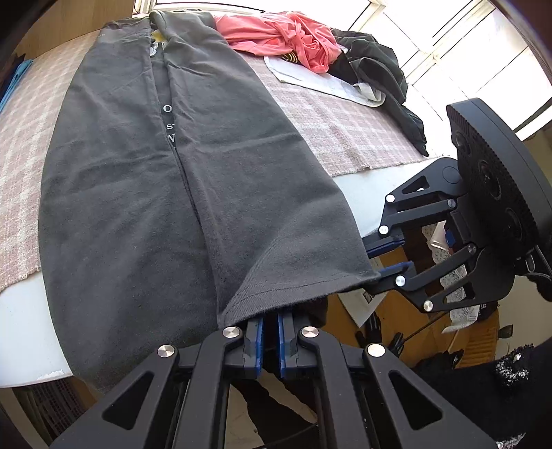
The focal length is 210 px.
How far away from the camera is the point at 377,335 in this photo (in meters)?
0.65

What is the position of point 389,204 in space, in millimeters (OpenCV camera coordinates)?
(88, -23, 145)

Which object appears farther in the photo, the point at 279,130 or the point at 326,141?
the point at 326,141

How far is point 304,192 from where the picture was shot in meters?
0.16

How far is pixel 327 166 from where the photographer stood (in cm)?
20.7

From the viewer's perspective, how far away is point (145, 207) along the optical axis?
11.4 centimetres

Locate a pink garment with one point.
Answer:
(283, 35)

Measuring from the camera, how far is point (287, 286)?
3.85 inches

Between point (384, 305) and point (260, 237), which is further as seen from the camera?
point (384, 305)

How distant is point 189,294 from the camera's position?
0.361 ft

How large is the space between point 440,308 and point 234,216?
151 millimetres

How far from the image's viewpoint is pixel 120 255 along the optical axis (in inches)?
3.89

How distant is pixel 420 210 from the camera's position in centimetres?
12.8

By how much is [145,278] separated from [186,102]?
0.15 m

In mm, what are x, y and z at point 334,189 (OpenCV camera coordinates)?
(49, -37, 165)

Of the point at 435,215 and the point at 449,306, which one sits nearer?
the point at 449,306

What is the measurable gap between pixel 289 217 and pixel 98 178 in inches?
5.59

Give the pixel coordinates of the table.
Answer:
(24, 331)

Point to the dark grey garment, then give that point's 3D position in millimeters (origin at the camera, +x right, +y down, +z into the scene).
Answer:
[145, 193], at (-83, -26, 116)

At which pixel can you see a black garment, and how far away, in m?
[379, 65], 0.285 m

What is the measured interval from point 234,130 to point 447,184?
18.1cm
